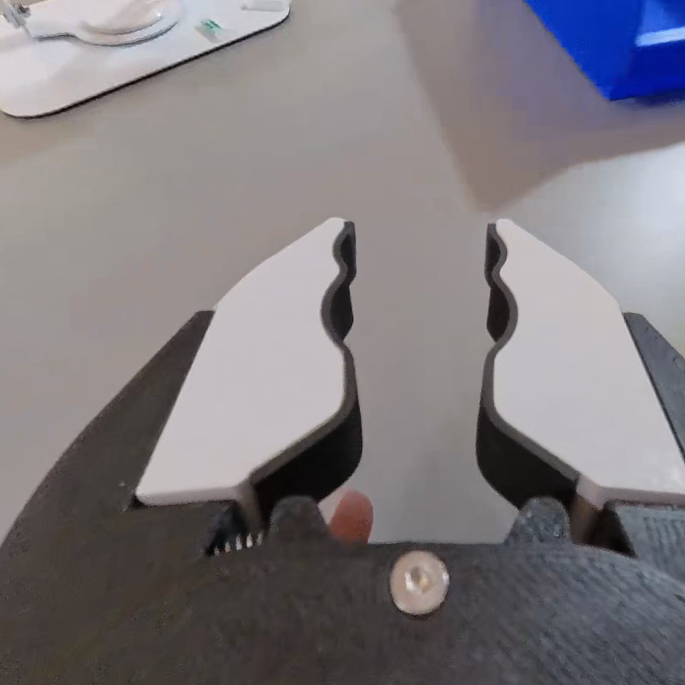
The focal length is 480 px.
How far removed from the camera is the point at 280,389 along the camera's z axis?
3.22 inches

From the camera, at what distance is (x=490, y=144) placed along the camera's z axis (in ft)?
0.907

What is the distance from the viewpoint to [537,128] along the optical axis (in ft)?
0.911

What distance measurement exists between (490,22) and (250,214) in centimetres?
26.5

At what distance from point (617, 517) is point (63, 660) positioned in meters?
0.061

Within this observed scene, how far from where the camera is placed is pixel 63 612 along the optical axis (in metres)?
0.063

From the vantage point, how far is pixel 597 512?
0.063 m

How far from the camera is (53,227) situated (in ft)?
0.956

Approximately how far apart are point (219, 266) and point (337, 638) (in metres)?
0.229

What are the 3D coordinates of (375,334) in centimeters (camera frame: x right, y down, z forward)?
(1.7, -0.6, 22.9)

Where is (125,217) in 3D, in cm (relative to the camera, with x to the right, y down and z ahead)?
(-11.9, -7.4, 28.7)

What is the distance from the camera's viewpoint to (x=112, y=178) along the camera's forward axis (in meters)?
0.305

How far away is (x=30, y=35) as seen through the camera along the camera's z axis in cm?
38.3

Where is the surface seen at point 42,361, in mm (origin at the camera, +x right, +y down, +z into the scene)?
(-132, 3, 250)

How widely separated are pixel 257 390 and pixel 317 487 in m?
0.018

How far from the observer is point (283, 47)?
357 mm
